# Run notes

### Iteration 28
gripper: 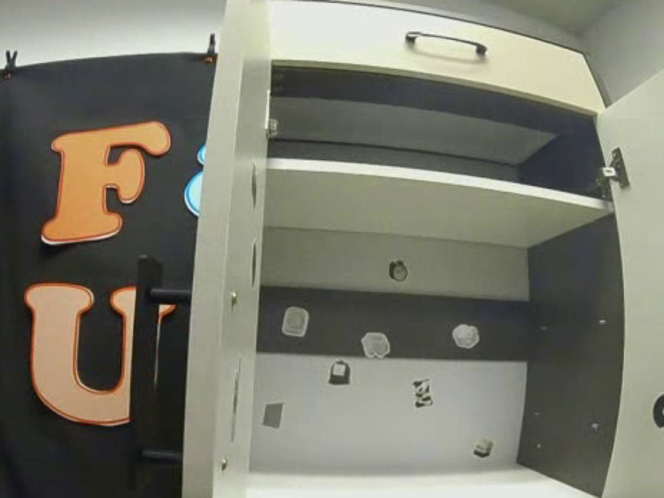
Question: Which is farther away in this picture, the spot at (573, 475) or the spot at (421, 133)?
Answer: the spot at (421, 133)

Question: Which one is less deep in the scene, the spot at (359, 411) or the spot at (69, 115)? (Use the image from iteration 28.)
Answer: the spot at (359, 411)

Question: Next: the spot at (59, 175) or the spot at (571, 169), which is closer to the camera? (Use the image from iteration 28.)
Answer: the spot at (571, 169)


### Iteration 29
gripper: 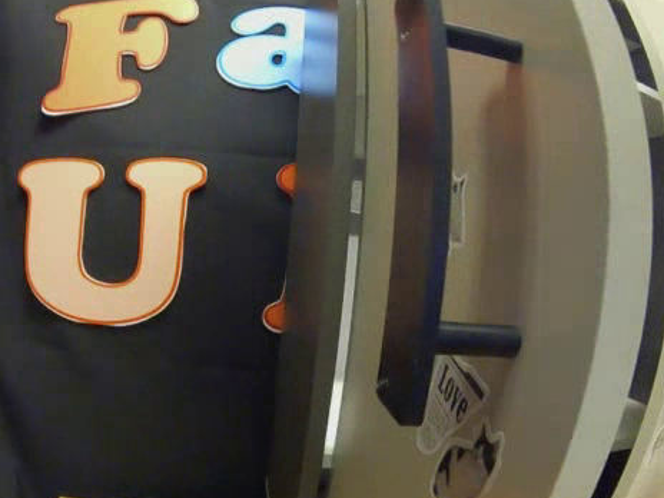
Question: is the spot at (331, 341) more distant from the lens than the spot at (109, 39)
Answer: no

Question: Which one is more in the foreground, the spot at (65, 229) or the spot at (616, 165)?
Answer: the spot at (616, 165)

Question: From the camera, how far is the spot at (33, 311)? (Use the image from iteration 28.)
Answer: 841 mm

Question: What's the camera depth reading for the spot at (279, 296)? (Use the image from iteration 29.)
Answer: 702 mm

